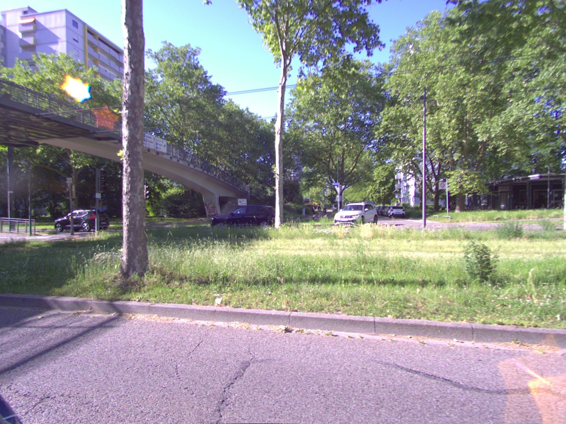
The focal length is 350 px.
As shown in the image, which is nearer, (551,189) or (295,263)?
(295,263)

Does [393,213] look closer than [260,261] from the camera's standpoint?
No

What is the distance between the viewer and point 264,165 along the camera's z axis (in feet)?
220

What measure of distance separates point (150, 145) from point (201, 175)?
11.5 meters

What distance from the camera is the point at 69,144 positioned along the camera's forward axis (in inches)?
741

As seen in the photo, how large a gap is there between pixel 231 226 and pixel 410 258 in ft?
37.0

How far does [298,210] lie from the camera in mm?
55158

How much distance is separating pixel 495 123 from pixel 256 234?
81.5 ft

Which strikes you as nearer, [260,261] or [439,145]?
[260,261]

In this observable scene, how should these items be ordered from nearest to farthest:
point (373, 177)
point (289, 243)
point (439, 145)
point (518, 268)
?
point (518, 268), point (289, 243), point (439, 145), point (373, 177)

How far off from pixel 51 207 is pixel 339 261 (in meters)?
52.4

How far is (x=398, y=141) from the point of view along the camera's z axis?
4108 centimetres

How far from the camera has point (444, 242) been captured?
12.4 metres

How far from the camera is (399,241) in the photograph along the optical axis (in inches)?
502

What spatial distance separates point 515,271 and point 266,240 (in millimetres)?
9156

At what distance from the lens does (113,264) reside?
7498 mm

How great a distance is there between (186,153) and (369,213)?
16.5 metres

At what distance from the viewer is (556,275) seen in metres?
5.46

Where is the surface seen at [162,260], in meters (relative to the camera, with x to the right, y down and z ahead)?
(-2.31, 0.91, 6.62)

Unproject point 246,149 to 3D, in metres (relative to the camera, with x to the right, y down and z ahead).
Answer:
(-5.77, -9.34, 54.09)

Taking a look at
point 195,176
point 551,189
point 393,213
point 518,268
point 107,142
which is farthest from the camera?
point 551,189

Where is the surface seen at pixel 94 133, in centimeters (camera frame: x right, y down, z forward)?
(-919, -376, 1669)

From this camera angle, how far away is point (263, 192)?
51.1 m
